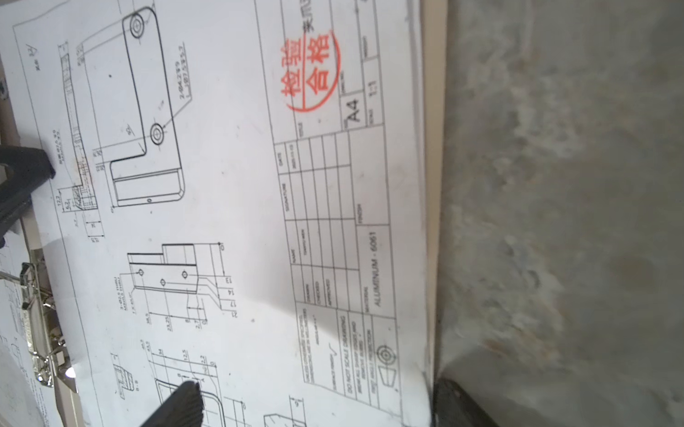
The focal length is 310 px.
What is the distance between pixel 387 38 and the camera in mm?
87

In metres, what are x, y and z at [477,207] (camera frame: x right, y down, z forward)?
(0.036, -0.001, 0.086)

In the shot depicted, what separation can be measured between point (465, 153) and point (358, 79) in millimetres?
36

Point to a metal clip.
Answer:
(40,323)

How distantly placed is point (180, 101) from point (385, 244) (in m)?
0.097

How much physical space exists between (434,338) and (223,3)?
0.414ft

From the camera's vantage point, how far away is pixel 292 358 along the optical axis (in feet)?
0.392

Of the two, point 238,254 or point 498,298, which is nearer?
point 498,298

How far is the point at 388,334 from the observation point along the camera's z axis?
0.102 meters

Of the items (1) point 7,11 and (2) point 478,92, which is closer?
(2) point 478,92

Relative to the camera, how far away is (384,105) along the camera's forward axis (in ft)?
0.297

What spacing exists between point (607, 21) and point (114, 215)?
19.4 centimetres

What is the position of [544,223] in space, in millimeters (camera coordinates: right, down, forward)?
(50, 2, 81)

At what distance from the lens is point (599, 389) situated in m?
0.082

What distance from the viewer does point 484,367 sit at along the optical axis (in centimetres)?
9.2

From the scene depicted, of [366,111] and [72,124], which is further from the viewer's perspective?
[72,124]

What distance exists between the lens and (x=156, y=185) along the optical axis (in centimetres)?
13.3

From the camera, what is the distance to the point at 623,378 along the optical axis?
0.080 meters
